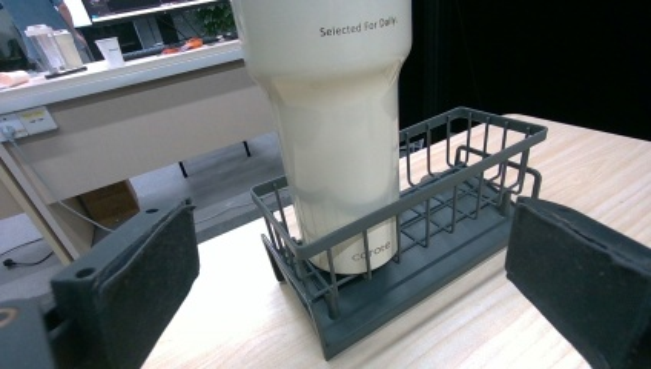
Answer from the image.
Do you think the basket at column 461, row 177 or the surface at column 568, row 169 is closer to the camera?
basket at column 461, row 177

